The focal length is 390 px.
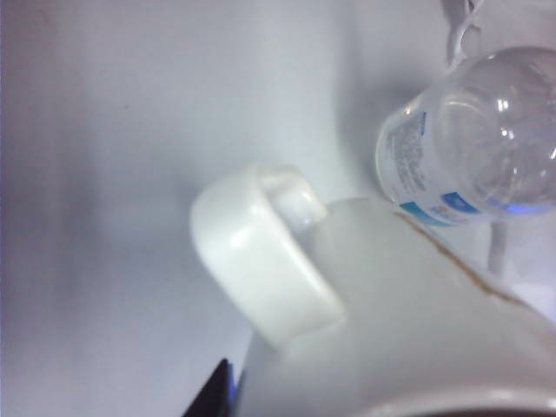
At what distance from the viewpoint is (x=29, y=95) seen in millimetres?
216

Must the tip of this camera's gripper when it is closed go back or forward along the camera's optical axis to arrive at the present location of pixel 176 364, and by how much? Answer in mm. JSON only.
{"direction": "forward", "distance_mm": 124}

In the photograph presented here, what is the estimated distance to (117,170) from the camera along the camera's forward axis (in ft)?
0.73

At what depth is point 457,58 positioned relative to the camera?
282mm

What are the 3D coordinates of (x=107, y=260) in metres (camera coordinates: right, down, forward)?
(-0.097, 0.028, 0.217)

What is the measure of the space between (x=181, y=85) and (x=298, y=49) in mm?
79

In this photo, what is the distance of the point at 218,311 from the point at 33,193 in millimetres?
118

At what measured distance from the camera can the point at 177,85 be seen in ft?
0.77

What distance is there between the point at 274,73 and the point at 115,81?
0.311 feet

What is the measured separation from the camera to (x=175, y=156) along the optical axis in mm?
231

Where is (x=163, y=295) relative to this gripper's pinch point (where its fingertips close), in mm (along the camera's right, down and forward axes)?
(-59, 10, 126)

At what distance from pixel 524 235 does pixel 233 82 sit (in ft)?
0.74

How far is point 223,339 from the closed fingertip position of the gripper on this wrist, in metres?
0.14

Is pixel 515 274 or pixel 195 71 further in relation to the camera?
pixel 515 274

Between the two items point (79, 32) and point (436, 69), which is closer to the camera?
point (79, 32)

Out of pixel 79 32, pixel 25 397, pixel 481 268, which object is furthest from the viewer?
pixel 481 268

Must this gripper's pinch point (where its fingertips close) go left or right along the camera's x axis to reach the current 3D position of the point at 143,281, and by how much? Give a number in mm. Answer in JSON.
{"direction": "left", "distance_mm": 69}

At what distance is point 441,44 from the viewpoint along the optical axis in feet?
0.92

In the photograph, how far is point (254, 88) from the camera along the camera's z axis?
0.25m

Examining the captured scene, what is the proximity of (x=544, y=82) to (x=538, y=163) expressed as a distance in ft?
0.12

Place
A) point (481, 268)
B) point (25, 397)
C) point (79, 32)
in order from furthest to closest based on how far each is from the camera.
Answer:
1. point (481, 268)
2. point (79, 32)
3. point (25, 397)

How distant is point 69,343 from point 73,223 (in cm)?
6.3

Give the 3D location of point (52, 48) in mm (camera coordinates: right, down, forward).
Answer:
(-130, -90, 221)

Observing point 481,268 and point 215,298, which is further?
point 481,268

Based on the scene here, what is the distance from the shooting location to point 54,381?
20.4 cm

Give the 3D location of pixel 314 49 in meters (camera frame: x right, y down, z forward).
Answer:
(0.019, -0.104, 0.258)

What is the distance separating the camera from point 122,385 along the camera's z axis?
8.32 inches
